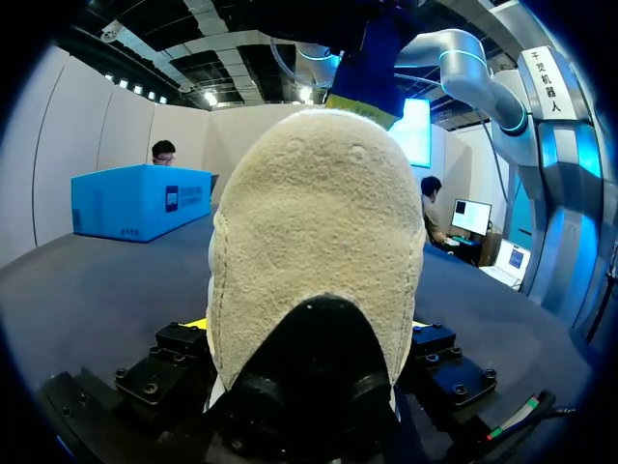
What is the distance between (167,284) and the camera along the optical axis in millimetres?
178

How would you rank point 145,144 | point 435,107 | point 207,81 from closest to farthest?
point 145,144, point 435,107, point 207,81

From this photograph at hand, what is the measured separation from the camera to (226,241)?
58 millimetres

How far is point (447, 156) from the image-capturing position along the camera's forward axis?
196.9 cm

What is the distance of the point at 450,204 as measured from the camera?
215.1 centimetres

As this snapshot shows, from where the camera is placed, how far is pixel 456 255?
5.649 feet

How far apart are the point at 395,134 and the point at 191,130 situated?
238.7cm

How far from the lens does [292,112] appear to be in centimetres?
204.1

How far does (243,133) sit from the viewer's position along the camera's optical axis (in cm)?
216.6

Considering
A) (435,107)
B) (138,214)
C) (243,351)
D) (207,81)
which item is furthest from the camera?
(207,81)

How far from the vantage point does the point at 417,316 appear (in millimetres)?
168

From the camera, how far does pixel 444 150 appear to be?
1944 millimetres

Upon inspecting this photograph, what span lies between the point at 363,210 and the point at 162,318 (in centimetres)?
16.9

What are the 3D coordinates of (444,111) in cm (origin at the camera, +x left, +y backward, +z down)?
(-293.3, -299.8, -266.5)

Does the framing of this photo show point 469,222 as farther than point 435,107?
No

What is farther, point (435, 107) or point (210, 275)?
point (435, 107)

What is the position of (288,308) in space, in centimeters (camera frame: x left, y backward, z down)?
(0.5, -5.4, 2.0)

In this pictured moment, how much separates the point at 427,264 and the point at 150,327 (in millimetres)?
403

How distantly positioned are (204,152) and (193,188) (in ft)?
7.716

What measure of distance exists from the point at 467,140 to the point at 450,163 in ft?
3.669

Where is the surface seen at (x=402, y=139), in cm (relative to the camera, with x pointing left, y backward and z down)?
(-81.9, -148.0, -83.5)

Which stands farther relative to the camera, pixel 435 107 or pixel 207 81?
pixel 207 81

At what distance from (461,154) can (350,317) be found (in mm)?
3079
